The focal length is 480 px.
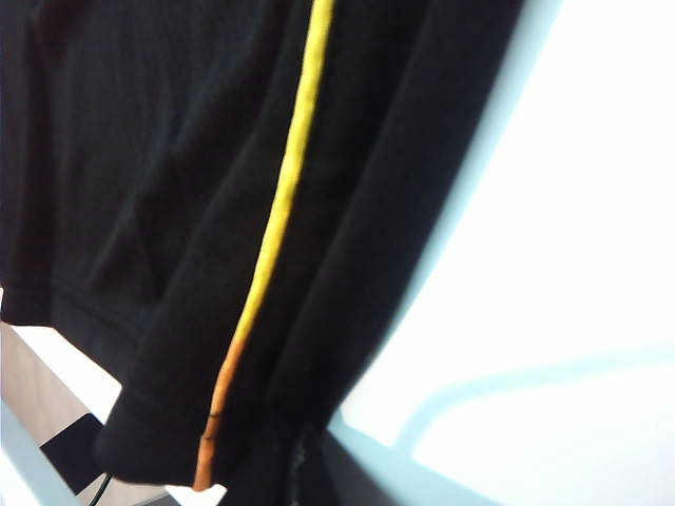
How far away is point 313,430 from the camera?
9.1cm

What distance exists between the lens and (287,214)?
101mm

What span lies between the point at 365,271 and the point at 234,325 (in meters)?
0.04

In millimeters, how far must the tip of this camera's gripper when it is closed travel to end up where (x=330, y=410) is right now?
11

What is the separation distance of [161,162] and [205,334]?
0.151 feet

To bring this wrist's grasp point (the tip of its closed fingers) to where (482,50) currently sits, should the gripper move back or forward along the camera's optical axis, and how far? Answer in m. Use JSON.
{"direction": "back", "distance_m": 0.026}

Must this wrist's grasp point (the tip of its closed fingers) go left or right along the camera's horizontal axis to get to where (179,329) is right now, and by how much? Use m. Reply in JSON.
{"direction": "left", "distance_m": 0.034}

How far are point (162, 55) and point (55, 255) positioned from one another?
11.0 centimetres

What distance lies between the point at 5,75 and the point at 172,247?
0.13m

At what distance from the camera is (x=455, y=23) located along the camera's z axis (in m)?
0.07

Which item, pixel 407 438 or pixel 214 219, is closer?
pixel 407 438

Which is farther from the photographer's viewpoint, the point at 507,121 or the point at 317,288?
the point at 317,288

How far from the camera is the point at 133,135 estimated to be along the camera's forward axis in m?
0.14

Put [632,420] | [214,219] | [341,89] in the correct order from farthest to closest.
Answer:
[214,219] → [341,89] → [632,420]

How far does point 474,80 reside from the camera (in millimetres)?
72

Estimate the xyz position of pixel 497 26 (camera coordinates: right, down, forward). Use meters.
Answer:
(0.022, -0.032, 0.068)

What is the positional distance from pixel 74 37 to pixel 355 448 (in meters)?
0.15

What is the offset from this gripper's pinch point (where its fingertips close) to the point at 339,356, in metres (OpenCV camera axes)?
(0.008, -0.015, 0.004)

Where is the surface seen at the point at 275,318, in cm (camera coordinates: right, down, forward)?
(-1.6, 1.6, 11.1)

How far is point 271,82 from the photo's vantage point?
0.10 metres

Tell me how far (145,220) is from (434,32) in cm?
9.6

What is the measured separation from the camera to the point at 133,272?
147mm

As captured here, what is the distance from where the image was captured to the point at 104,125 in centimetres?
14.8

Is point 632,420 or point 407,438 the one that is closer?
point 632,420

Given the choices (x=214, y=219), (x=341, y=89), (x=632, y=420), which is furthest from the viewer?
(x=214, y=219)

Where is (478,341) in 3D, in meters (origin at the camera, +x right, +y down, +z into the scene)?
(0.022, 0.015, 0.079)

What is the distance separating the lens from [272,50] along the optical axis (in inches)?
3.85
